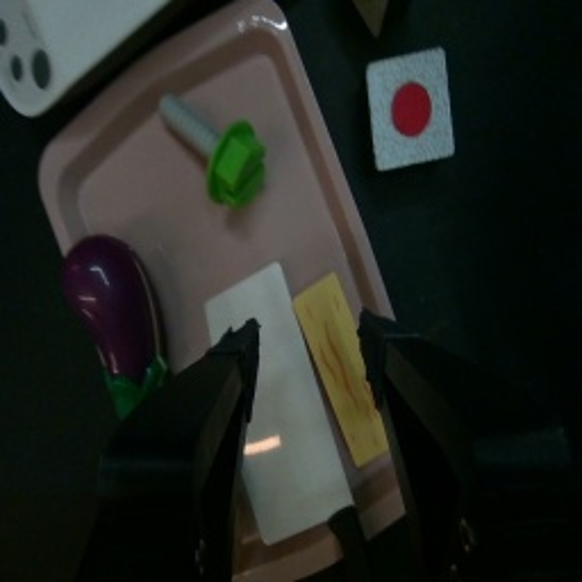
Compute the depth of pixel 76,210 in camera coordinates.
About 21.0 centimetres

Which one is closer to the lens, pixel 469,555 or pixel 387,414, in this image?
Pixel 469,555

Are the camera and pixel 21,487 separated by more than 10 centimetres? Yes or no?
Yes

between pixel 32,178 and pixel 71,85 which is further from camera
Pixel 32,178

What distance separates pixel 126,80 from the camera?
About 19.2 centimetres

